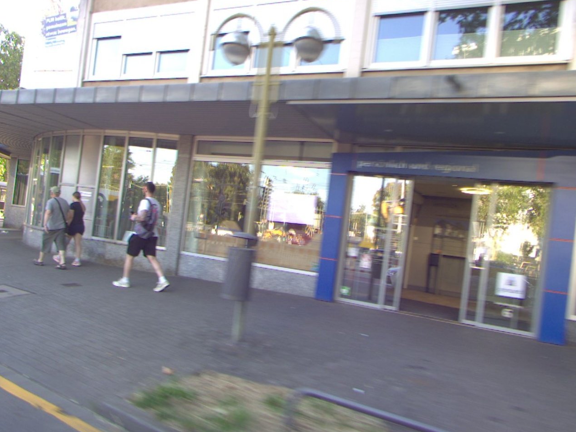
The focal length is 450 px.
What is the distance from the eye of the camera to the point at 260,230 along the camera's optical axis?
406 inches

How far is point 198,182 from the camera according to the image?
10.4 m

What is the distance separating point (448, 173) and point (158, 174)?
21.5 feet

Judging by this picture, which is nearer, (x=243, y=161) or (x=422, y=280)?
(x=243, y=161)

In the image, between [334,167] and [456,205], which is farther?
[456,205]

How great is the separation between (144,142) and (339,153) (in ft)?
16.5

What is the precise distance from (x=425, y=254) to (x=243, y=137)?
6.62 m

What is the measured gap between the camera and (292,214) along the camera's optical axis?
9171 millimetres

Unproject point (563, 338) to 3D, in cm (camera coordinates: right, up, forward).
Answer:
(414, -177, 671)

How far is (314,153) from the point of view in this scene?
9.45 metres

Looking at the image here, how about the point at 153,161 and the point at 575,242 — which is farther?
the point at 153,161

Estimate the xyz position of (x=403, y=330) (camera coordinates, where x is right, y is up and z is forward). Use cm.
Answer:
(176, -168, 679)

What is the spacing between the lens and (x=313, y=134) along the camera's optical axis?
27.6ft

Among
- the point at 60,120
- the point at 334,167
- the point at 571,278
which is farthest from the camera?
the point at 60,120

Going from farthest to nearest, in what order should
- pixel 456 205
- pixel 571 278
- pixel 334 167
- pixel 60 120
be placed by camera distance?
1. pixel 456 205
2. pixel 60 120
3. pixel 334 167
4. pixel 571 278

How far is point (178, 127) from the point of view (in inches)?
369

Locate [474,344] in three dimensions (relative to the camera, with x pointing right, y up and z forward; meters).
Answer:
(2.67, -1.78, 6.39)

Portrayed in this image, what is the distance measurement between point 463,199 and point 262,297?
729cm

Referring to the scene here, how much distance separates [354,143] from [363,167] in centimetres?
50

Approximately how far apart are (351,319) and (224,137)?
474 centimetres

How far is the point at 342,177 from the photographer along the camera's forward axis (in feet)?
27.5

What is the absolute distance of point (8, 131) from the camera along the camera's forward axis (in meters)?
12.6

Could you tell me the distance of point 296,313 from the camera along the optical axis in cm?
728
